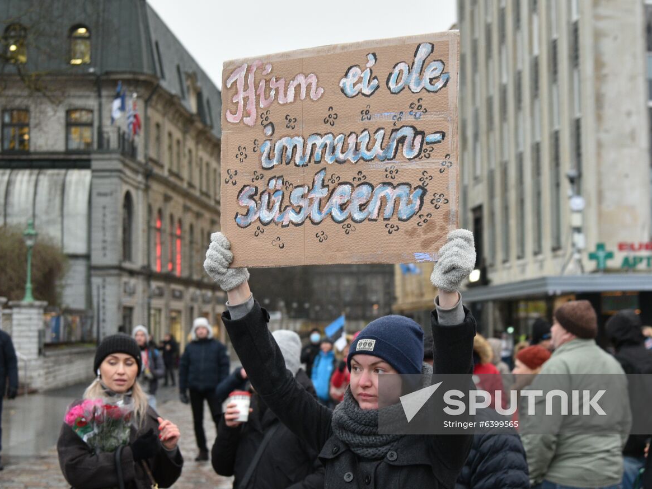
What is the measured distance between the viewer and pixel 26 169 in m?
46.6

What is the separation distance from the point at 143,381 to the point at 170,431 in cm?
2711

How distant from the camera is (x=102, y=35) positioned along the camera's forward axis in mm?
18894

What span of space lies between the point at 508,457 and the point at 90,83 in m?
44.4

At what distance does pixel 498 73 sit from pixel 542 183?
28.5 ft

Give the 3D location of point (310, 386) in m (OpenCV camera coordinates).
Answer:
(-0.11, 1.02, 7.02)

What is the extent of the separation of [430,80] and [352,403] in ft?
4.32

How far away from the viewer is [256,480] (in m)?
5.46

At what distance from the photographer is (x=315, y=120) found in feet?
13.6

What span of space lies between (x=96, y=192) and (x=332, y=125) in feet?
138

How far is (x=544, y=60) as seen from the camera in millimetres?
34318

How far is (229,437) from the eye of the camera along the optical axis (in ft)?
19.7

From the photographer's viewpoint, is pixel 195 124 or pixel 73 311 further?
pixel 195 124

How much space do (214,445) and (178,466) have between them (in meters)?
0.53

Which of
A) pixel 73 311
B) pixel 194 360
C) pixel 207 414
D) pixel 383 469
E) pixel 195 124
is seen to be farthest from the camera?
pixel 195 124

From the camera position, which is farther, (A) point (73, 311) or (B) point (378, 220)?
(A) point (73, 311)

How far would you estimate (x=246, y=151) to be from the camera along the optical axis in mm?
4256

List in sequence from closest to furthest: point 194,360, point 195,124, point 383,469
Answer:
point 383,469, point 194,360, point 195,124

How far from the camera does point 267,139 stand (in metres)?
4.24

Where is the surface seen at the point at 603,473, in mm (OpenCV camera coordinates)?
(1719, 1423, 6021)

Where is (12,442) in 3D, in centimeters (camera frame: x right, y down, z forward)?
(-526, 331, 1650)

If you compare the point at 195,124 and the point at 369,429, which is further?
the point at 195,124

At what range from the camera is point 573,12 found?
1208 inches
